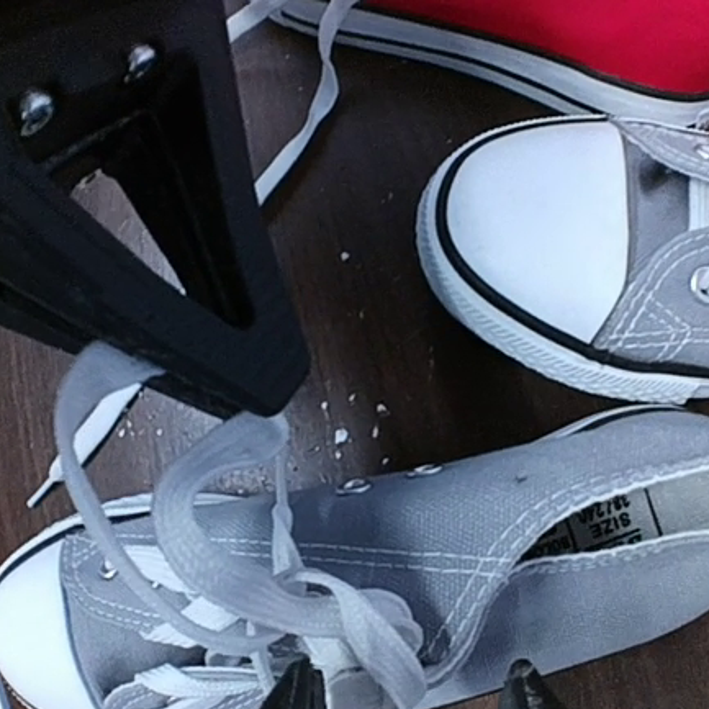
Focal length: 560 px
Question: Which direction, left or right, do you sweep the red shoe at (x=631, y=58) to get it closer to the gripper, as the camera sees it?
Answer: Left.

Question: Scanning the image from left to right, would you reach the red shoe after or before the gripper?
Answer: After.

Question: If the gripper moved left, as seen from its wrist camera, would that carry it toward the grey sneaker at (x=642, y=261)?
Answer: No.

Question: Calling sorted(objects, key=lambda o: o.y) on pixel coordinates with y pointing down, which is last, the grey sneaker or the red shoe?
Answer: The grey sneaker.

